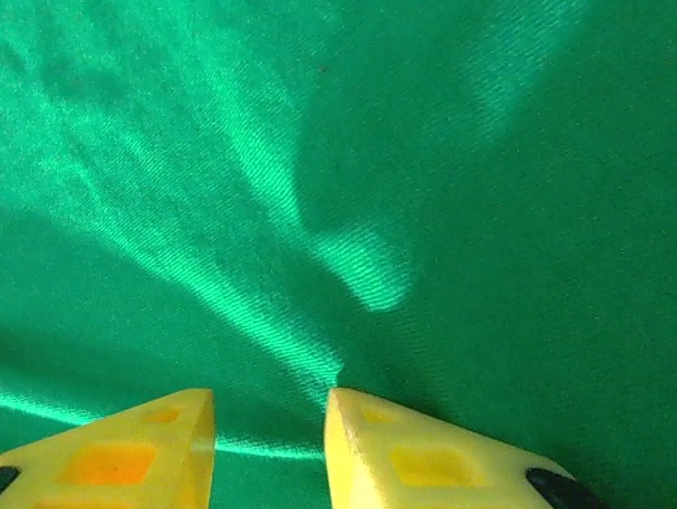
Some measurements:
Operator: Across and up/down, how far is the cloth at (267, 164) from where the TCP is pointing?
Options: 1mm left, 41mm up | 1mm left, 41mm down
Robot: 1mm left, 41mm up
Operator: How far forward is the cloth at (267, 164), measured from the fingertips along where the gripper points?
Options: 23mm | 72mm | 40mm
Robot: 23mm
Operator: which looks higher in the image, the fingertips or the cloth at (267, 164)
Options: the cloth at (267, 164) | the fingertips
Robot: the cloth at (267, 164)
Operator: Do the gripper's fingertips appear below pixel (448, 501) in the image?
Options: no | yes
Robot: no
